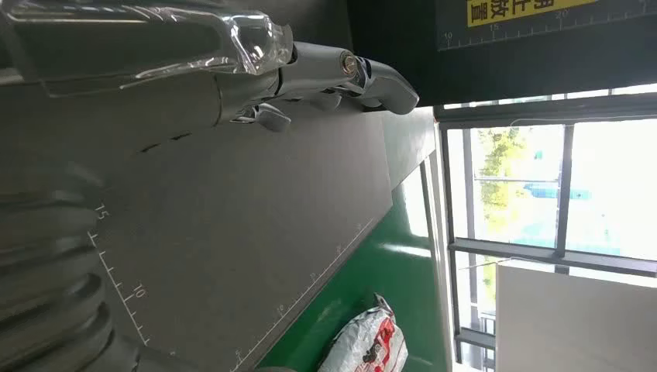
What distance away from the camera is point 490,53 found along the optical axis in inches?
11.23

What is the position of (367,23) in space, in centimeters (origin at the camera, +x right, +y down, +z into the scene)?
(3.9, -17.1, 34.3)

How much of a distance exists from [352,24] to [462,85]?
134 millimetres

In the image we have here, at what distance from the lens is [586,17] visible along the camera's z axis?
23.9 centimetres

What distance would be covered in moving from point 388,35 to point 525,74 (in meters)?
0.13

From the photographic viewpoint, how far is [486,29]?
0.28 metres

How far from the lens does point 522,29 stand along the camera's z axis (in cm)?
26.4

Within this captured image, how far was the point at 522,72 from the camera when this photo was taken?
0.904ft

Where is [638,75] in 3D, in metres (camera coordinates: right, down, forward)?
(0.219, -0.081, 0.235)

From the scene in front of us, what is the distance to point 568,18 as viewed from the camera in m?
0.24

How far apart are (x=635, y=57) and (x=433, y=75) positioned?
0.482 feet

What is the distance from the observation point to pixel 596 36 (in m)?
0.24

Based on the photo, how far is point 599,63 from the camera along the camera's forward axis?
245 mm
